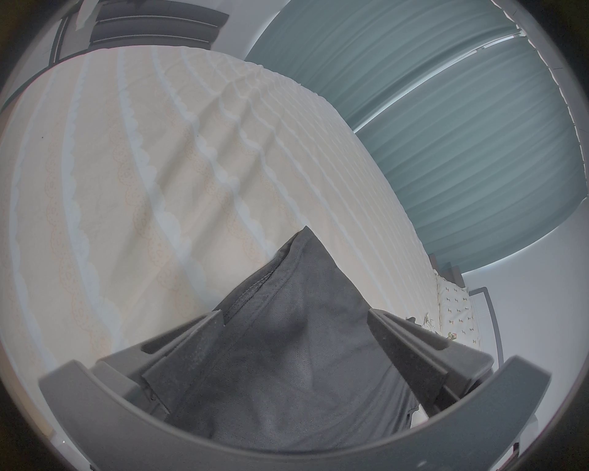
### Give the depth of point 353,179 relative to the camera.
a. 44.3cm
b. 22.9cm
a

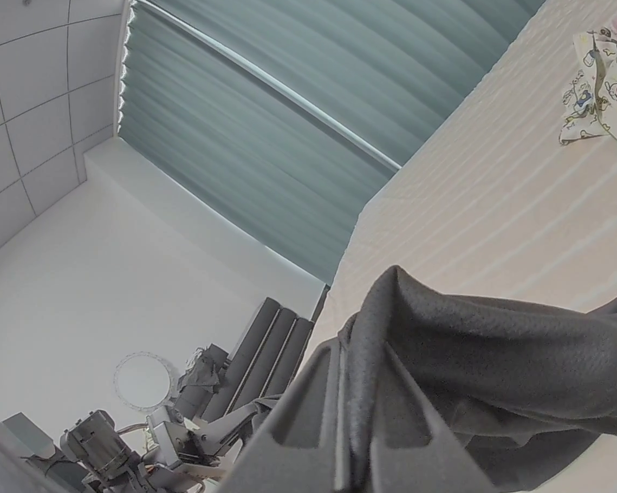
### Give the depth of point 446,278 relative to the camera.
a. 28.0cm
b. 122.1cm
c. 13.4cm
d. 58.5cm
d

